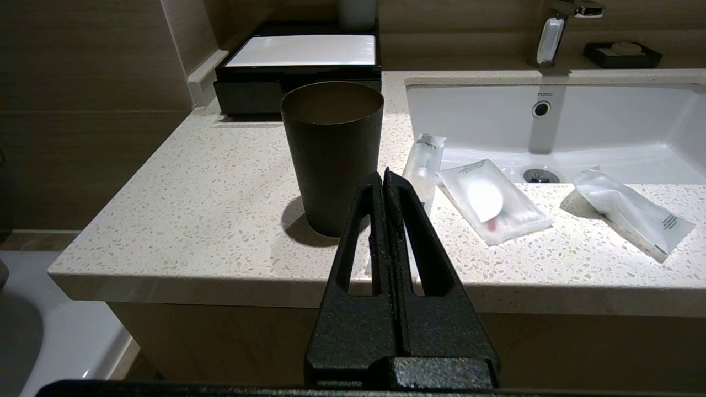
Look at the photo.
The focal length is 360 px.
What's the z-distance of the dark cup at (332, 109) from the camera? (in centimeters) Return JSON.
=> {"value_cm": 30.9}
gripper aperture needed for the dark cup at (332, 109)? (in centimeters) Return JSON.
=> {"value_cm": 6.8}
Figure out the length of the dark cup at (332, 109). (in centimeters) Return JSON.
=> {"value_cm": 12.9}
